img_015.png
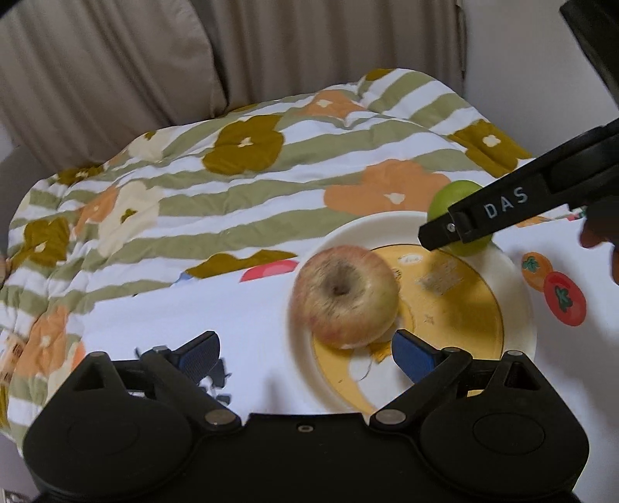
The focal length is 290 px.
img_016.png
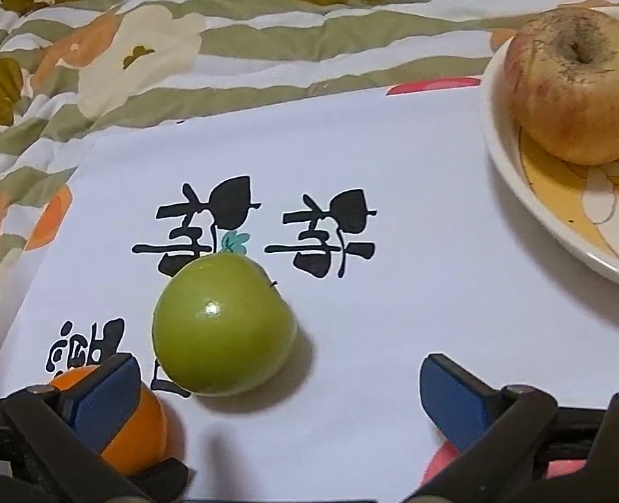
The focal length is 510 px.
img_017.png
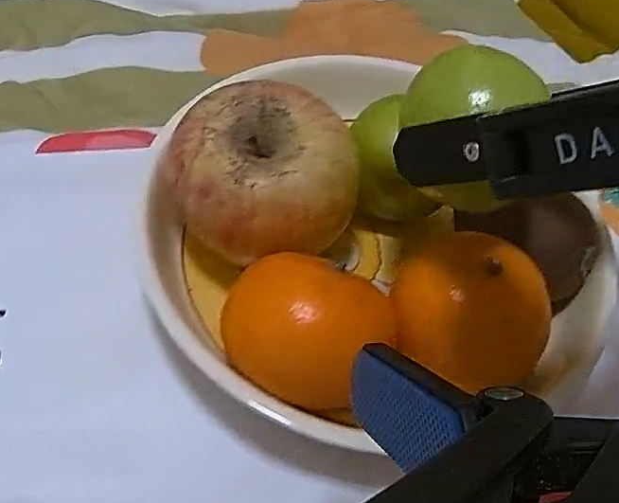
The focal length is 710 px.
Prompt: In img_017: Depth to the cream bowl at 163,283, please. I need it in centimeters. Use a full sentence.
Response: From the look of it, the cream bowl at 163,283 is 24.4 centimeters from the camera.

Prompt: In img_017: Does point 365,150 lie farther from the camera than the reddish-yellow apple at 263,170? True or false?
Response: True.

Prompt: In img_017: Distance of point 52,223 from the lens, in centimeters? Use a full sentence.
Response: From where the picture was taken, point 52,223 is about 29.6 centimeters away.

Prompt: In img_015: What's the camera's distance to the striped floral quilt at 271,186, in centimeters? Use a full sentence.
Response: The striped floral quilt at 271,186 is at a depth of 66.3 centimeters.

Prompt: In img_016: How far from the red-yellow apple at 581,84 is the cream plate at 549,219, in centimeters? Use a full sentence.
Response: In the real scene, the cream plate at 549,219 and the red-yellow apple at 581,84 are separated by 5.7 centimeters, point to point.

